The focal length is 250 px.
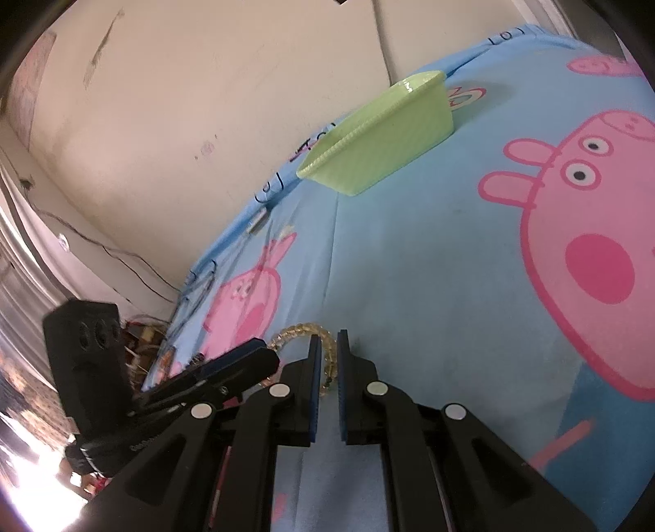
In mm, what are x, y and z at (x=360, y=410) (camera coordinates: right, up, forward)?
(10, -42, 72)

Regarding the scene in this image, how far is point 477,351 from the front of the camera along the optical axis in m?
0.080

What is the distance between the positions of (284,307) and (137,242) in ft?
2.564

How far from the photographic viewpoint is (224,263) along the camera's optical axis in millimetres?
522

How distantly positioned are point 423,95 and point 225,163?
1.553 feet

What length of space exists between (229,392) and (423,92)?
0.803ft

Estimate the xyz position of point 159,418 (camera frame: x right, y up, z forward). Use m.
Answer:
(-0.080, -0.066, 0.086)

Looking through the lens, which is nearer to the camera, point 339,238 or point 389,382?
point 389,382

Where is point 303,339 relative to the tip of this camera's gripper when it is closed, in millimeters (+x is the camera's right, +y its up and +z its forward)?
(-18, -2, 28)

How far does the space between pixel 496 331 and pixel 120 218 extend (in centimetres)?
93.5

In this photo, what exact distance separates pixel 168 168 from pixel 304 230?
483 millimetres

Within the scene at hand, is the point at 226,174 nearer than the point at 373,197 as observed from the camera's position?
No

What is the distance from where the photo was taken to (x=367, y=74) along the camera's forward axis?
0.338m

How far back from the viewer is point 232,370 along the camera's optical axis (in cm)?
13.1

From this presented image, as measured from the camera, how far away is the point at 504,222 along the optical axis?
98 mm

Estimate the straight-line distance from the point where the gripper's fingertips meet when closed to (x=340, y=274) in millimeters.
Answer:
60

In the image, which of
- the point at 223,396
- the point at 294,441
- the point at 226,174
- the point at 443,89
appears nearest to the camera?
the point at 294,441

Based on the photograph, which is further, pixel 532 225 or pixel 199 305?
pixel 199 305

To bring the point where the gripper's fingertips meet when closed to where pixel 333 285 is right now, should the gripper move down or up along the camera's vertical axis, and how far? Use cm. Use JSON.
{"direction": "up", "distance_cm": 3.3}

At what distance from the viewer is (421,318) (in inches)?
4.22

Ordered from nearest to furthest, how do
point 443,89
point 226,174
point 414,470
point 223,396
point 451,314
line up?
point 414,470, point 451,314, point 223,396, point 443,89, point 226,174

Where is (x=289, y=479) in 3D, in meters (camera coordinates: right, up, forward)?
(-0.021, -0.103, 0.098)

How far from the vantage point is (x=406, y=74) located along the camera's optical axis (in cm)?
32.6

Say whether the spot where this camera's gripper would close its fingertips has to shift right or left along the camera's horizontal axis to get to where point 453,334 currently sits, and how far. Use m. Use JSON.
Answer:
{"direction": "right", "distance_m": 0.049}

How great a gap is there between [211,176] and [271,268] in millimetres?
389

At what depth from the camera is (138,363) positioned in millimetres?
656

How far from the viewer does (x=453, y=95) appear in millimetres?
228
